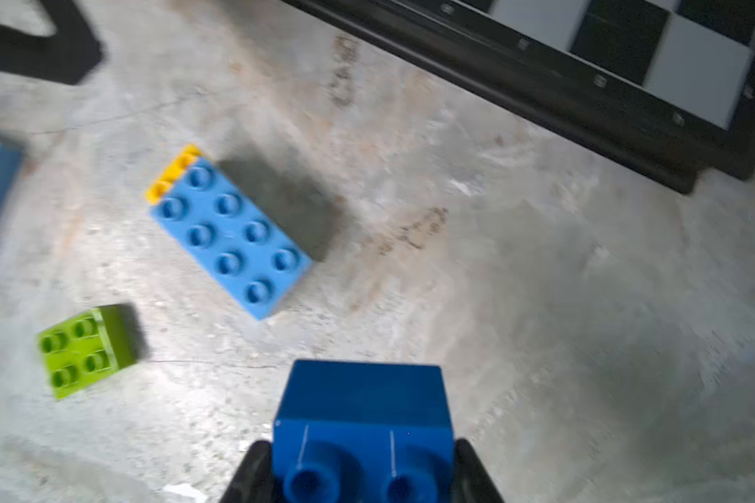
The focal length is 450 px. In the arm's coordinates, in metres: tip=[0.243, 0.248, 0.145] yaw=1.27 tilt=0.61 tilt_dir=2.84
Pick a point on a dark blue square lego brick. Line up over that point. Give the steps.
Dark blue square lego brick: pixel (361, 459)
Going straight down, the gripper lands at: (356, 463)
Offset right in the image ~ 0.000 m
Offset up in the image ~ 0.009 m
Image right, in the arm's axes = (cos(yaw), sin(yaw)) = (cos(1.27), sin(1.27)) = (0.296, 0.955)
Image up, in the arm's axes = (-sin(yaw), cos(yaw)) = (-0.955, 0.296)
Move = offset right * image right + offset up * image up = 0.000 * (0.296, 0.955) + 0.009 * (-0.955, 0.296) = (-0.009, 0.003) m
Target = tip + move = (0.243, 0.248) + (-0.009, 0.003) = (0.234, 0.251) m
Length of the move = sqrt((-0.009)**2 + 0.003**2) = 0.009 m
Lined up before moving (within 0.02 m)? 0.009 < 0.02, so yes
